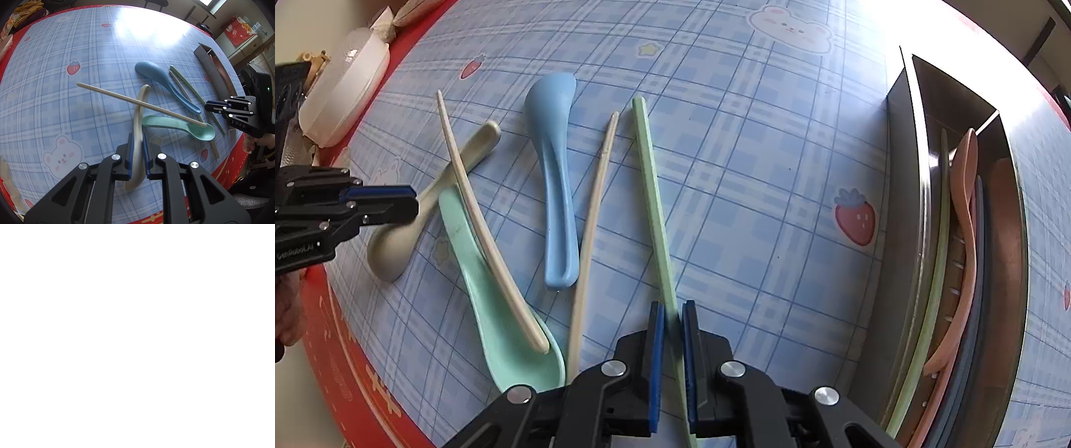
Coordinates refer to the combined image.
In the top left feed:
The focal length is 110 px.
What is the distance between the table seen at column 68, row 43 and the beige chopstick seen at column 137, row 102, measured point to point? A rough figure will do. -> Roughly 20 centimetres.
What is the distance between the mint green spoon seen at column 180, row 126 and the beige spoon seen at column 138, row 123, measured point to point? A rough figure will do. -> Roughly 7 centimetres.
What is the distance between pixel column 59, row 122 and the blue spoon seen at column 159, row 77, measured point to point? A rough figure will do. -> Roughly 17 centimetres.
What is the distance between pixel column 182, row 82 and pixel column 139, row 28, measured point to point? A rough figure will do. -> Roughly 20 centimetres.
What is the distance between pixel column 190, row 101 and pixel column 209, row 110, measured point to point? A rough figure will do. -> Roughly 5 centimetres.
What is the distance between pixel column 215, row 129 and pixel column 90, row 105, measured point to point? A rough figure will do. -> Roughly 27 centimetres.
